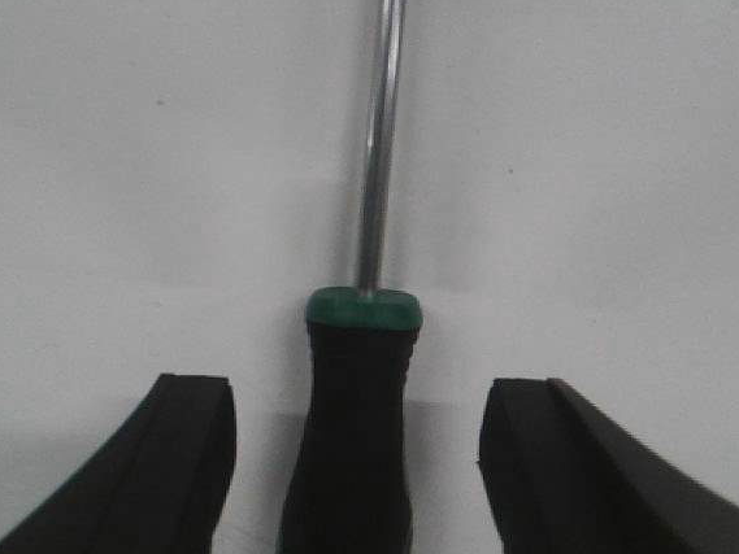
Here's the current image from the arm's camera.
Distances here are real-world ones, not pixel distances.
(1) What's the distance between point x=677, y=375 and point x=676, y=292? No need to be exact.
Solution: 2 cm
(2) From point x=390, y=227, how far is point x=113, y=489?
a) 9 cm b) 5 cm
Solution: a
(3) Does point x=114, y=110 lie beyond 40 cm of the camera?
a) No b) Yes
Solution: a
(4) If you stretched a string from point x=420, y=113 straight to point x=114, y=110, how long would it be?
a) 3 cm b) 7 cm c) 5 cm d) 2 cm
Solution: b
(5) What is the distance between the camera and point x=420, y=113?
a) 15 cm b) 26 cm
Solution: a
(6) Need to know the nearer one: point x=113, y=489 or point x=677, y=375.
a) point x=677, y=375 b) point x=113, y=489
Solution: b
